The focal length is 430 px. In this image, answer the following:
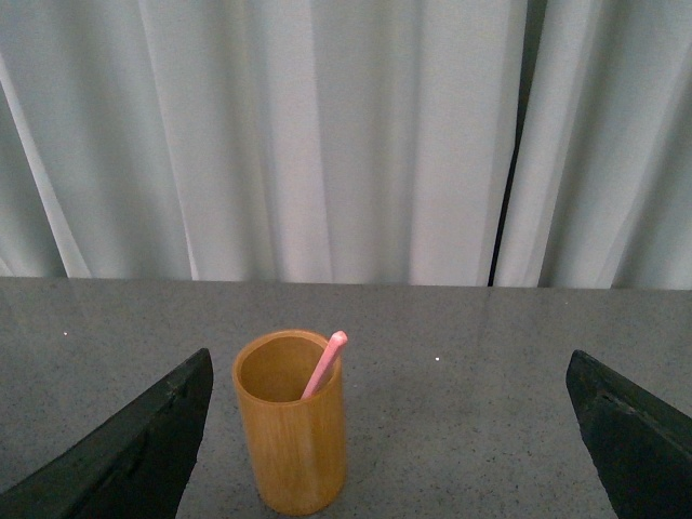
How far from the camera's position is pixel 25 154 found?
591mm

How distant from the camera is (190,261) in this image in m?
0.661

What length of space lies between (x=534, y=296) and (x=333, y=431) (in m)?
0.414

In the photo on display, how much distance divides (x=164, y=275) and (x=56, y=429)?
1.035ft

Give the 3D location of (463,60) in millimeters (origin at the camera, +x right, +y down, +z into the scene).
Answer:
(131, -231, 482)

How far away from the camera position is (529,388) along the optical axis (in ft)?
1.515

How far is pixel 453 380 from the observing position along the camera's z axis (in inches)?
18.66

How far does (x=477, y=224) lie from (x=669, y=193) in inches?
10.49

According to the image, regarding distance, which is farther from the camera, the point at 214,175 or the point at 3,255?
the point at 3,255

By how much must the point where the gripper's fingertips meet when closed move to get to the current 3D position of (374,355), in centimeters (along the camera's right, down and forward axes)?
(2.5, 8.5, 41.1)

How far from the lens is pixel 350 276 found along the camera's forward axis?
65.7 centimetres

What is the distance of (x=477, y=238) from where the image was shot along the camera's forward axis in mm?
604

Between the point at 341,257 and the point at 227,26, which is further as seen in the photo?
the point at 341,257

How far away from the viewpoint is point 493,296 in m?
0.613

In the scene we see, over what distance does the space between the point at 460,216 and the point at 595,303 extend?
22.7 centimetres

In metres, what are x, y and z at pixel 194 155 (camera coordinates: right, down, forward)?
(-0.197, -0.142, 0.554)

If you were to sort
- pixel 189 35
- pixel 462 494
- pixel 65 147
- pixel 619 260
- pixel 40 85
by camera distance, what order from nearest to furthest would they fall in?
pixel 462 494, pixel 189 35, pixel 40 85, pixel 65 147, pixel 619 260

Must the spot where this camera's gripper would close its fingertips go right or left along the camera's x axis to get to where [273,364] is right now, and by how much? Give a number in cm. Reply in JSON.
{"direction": "left", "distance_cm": 6.7}

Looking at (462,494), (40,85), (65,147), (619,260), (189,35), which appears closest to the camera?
(462,494)

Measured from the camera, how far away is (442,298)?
2.002 ft

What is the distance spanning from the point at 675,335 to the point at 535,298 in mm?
167

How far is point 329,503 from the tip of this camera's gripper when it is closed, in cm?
30.6

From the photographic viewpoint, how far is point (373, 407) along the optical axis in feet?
1.448

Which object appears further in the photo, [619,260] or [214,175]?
[619,260]

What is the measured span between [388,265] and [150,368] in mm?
357

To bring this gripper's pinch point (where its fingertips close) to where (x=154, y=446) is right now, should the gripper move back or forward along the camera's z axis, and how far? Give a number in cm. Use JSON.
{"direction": "back", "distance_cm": 2.5}

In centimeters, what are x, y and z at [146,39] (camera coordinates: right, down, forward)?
(-22.5, -25.3, 47.9)
